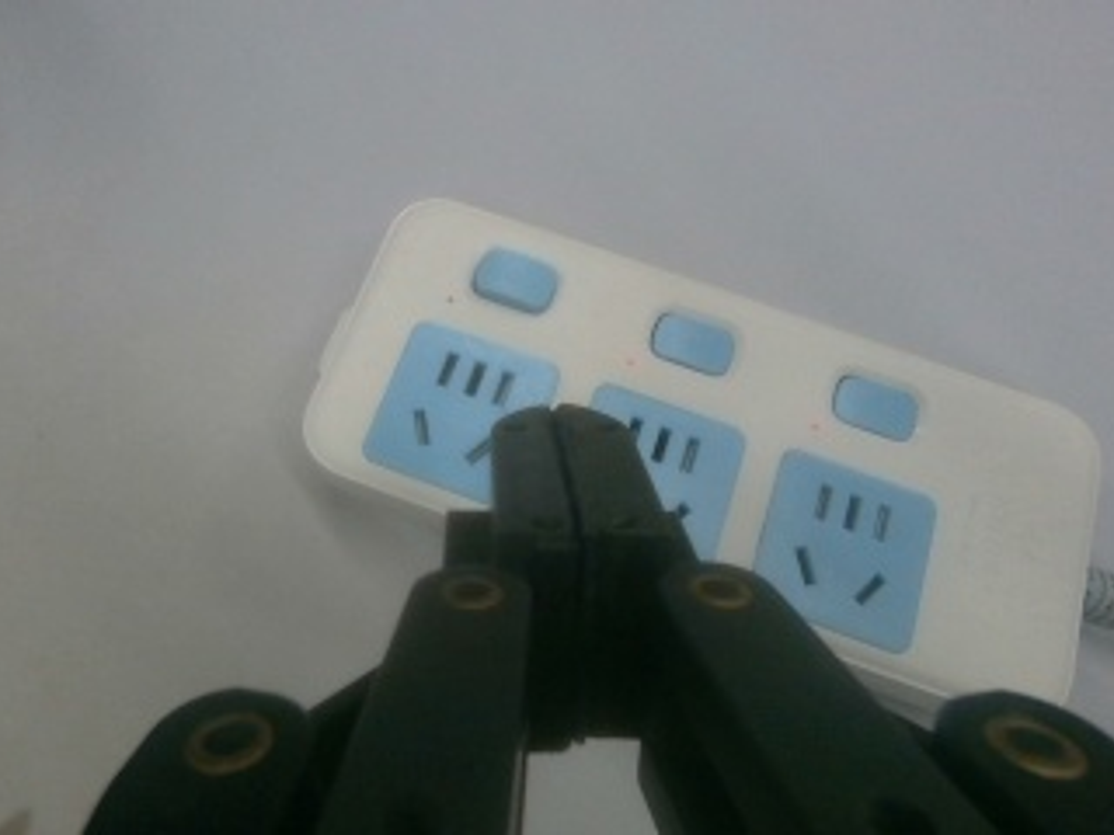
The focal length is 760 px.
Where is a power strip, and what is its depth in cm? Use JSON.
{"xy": [865, 474], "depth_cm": 16.0}
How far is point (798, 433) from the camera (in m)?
0.16
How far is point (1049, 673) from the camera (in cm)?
15.0
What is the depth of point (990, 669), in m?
0.15
